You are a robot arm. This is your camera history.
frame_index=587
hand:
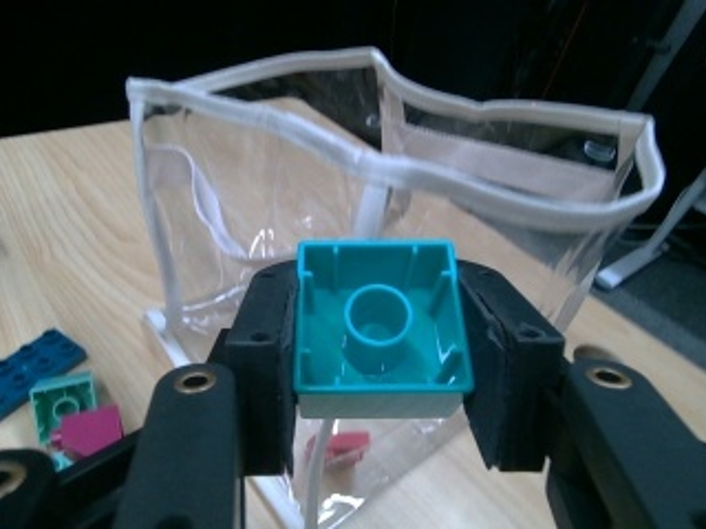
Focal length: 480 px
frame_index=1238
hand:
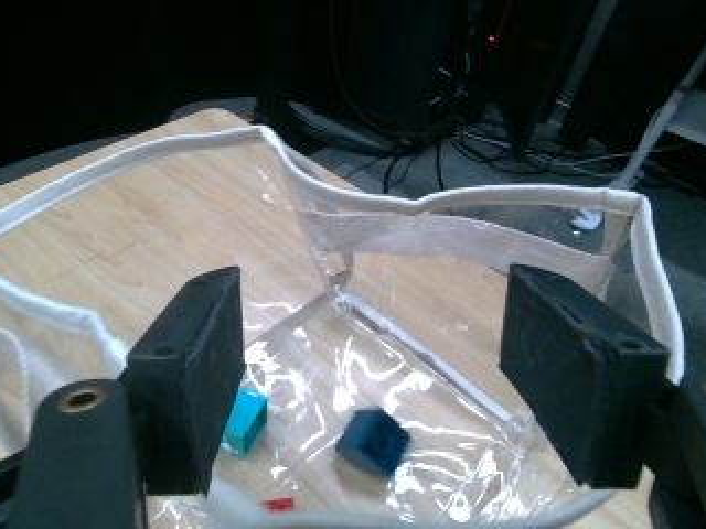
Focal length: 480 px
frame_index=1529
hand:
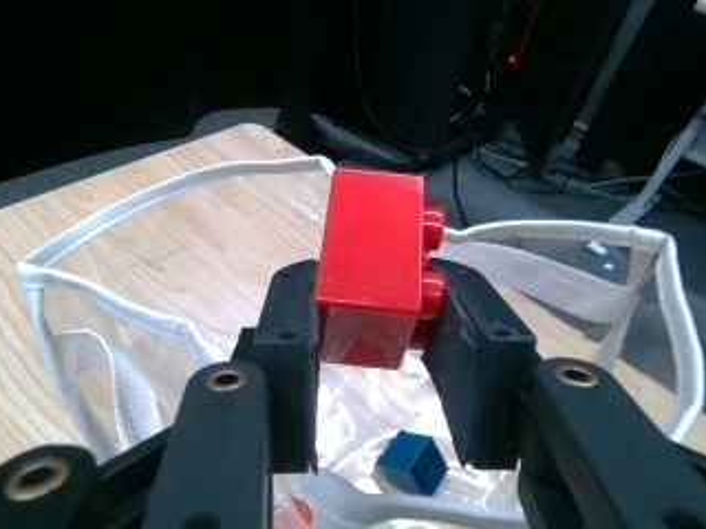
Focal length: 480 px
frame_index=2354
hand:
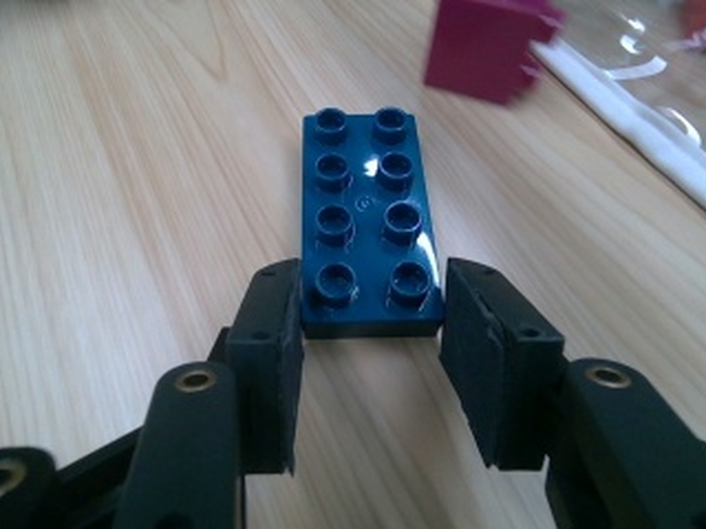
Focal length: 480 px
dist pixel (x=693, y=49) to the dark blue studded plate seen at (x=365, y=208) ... 0.14 metres
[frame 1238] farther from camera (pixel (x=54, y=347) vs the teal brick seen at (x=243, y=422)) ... The teal brick seen at (x=243, y=422)
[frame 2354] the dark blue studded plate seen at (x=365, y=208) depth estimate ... 0.11 metres
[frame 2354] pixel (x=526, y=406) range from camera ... 0.07 metres
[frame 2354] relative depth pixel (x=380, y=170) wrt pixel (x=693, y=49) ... -0.06 metres
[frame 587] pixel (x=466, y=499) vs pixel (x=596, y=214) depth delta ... 0.11 metres
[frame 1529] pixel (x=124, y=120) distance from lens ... 1.41 metres
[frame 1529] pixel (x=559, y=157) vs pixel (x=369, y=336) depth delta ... 1.90 metres
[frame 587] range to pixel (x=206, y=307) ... 0.36 metres
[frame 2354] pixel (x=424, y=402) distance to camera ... 0.10 metres
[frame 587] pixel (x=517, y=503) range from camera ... 0.30 metres
